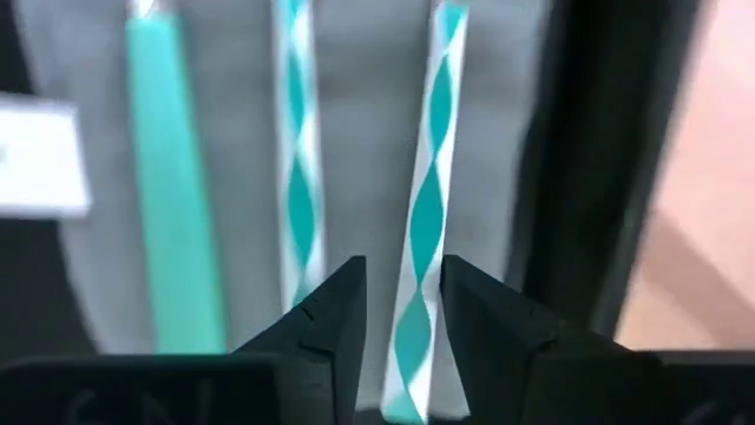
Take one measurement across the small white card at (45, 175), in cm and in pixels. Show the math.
Physical size ≈ 3.1 cm
Endpoints: (45, 99), (45, 217)
Size in the image = 217 - 99 = 118 px
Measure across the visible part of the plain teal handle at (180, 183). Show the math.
Physical size ≈ 1.6 cm
Endpoints: (140, 188), (204, 181)
Size in the image = sqrt((204 - 140)^2 + (188 - 181)^2) = 64 px
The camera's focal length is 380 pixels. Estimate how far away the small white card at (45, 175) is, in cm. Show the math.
Depth = focal length * physical size / size in the image = 380 * 3.1 / 118 = 10.0 cm
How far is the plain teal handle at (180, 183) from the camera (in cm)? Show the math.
Depth = focal length * physical size / size in the image = 380 * 1.6 / 64 = 9.5 cm
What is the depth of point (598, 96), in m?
0.099
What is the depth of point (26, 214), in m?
0.103
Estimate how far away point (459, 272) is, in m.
0.094
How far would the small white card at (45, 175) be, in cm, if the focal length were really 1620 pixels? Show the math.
Depth = focal length * physical size / size in the image = 1620 * 3.1 / 118 = 42.6 cm
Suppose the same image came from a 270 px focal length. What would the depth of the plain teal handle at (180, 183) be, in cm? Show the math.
Depth = focal length * physical size / size in the image = 270 * 1.6 / 64 = 6.8 cm
